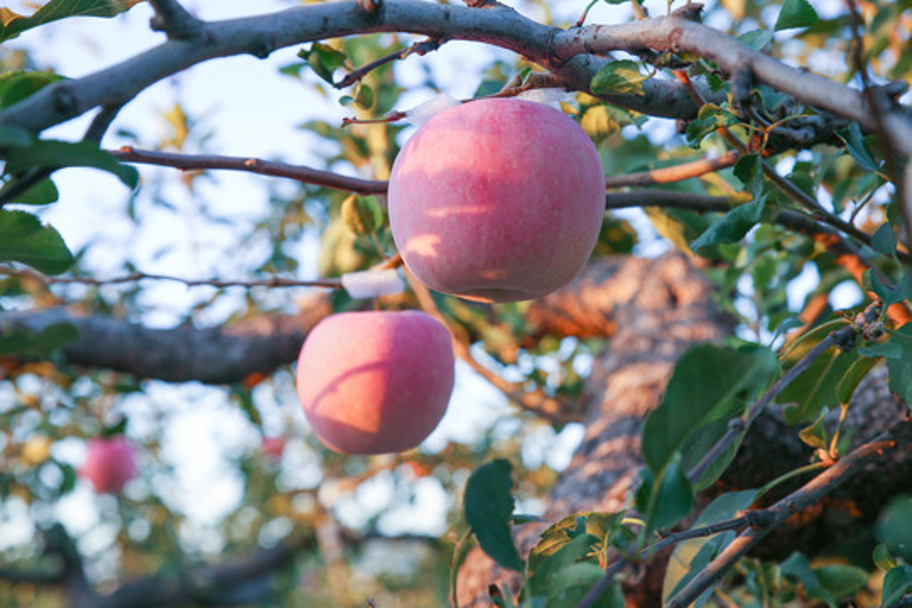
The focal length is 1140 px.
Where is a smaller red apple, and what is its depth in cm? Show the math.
Position in the image: (375, 380)
Edge pixels: (304, 406), (451, 352)
Size in pixels = √((451 − 304)² + (406 − 352)²) = 157 px
True size ≈ 8.5 cm
Depth = focal length × true size / size in pixels = 1140 × 8.5 / 157 = 61.7 cm
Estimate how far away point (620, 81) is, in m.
0.442
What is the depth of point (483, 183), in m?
0.461
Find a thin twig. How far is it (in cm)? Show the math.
Position in the image: (254, 166)
Edge pixels: (112, 152), (385, 186)
Size in pixels = √((385 − 112)² + (186 − 152)²) = 275 px
True size ≈ 12.1 cm
Depth = focal length × true size / size in pixels = 1140 × 12.1 / 275 = 50.2 cm
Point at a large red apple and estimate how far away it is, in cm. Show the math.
Position in the image: (497, 200)
Edge pixels: (390, 225), (603, 176)
Size in pixels = √((603 − 390)² + (225 − 176)²) = 219 px
True size ≈ 8.9 cm
Depth = focal length × true size / size in pixels = 1140 × 8.9 / 219 = 46.3 cm
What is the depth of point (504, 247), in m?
0.462
